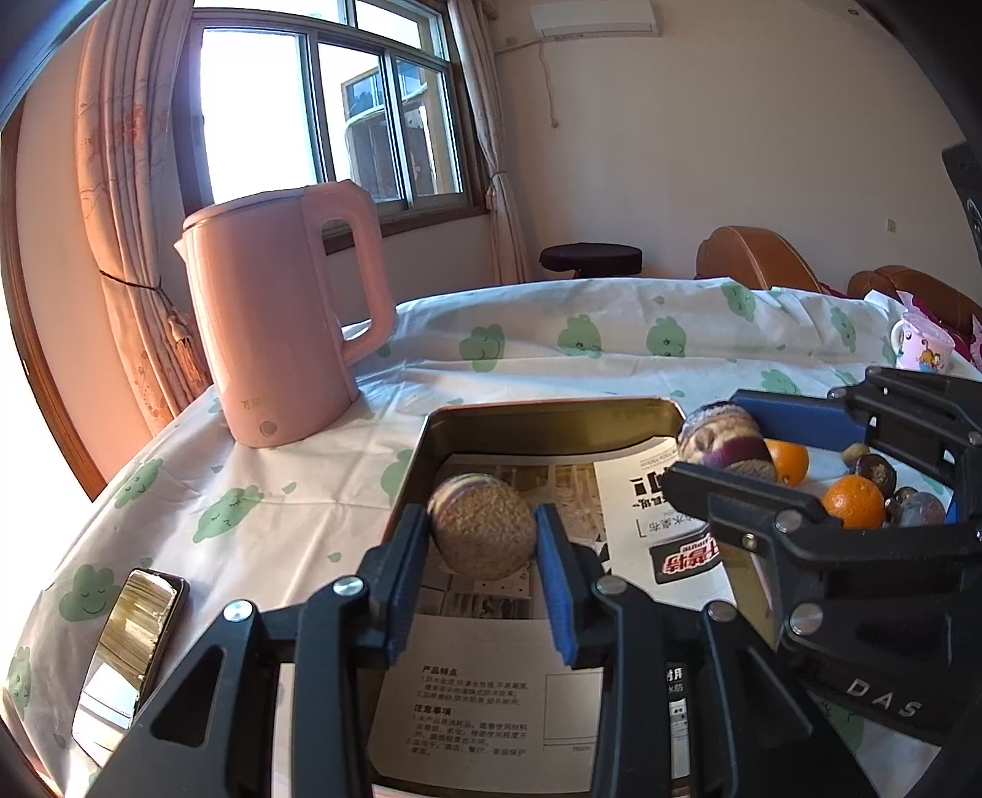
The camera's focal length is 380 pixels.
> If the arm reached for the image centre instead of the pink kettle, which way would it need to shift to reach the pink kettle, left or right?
left
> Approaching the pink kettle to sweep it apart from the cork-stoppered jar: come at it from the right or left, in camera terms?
right
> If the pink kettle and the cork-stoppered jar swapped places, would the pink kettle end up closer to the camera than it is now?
yes
